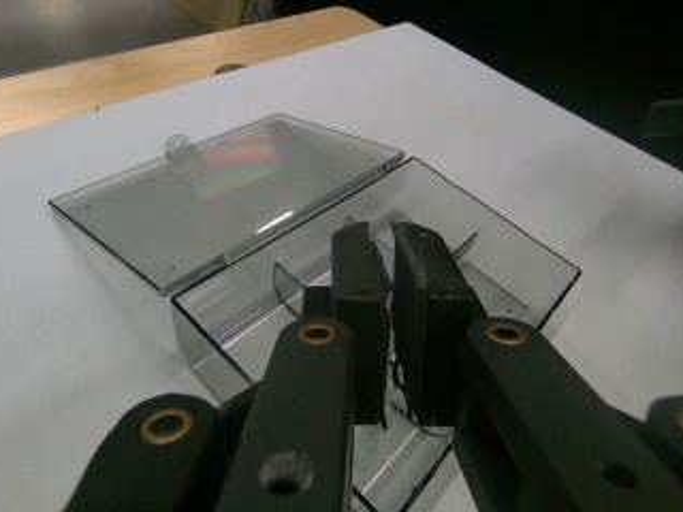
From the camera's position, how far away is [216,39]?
1.606ft

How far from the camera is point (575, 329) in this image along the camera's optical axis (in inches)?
11.48

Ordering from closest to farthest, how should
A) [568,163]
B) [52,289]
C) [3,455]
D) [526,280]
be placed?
[3,455] < [52,289] < [526,280] < [568,163]

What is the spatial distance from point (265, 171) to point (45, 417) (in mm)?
199

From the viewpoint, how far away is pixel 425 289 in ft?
0.262

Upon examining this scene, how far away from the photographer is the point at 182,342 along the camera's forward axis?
21.3 centimetres

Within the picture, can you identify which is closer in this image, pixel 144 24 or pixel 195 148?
pixel 195 148

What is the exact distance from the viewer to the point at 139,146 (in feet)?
1.056

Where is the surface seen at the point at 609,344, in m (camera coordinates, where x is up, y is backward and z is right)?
(-0.055, -0.289, 0.167)

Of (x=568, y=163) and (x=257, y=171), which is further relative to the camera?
(x=568, y=163)

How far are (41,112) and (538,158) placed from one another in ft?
1.372

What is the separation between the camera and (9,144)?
0.969ft

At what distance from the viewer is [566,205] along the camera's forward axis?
0.381 meters

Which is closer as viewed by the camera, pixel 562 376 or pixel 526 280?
pixel 562 376

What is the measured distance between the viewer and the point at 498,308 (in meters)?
0.287

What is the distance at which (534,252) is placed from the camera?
271mm

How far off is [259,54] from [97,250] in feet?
1.036

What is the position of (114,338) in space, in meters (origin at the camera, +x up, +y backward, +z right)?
(-0.040, -0.224, -0.111)

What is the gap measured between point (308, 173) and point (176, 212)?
9.6 cm

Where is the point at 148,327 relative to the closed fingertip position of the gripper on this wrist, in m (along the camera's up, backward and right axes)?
(-0.034, -0.120, -0.106)

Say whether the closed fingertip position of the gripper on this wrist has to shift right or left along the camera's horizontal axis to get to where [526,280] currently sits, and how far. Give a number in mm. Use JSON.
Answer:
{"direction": "right", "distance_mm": 105}

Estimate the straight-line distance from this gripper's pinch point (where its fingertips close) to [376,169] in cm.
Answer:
17.9

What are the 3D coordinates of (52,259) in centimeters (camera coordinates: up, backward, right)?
(-0.2, -24.6, -15.6)

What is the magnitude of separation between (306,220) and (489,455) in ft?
0.604

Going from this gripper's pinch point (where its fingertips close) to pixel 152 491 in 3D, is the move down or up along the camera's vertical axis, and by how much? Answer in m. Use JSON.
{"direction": "down", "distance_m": 0.023}

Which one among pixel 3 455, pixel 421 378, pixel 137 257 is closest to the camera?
pixel 421 378
